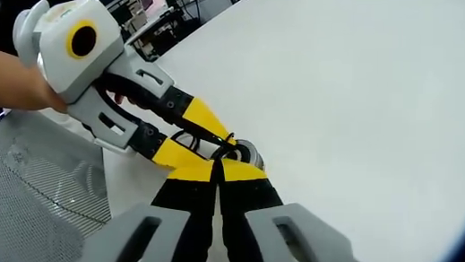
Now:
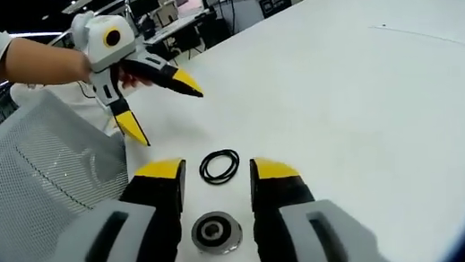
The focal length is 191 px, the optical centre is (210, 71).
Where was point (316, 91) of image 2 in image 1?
[277, 58]
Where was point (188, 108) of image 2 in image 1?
hidden
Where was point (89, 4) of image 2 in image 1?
hidden
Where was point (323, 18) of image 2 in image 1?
out of view
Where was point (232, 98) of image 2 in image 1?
[196, 82]
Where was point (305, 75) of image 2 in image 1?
[266, 46]
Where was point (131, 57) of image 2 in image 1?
moved
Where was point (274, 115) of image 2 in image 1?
[235, 88]
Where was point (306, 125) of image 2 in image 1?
[267, 90]
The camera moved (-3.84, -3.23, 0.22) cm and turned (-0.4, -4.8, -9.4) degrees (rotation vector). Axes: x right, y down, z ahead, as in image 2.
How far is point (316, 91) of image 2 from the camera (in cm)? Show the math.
Same point in image 1: (277, 58)
Lens distortion: too large to triangulate
Depth ≈ 24.8 cm
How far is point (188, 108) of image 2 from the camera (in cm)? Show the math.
Same point in image 1: hidden, so can't triangulate
Depth ≈ 35.9 cm
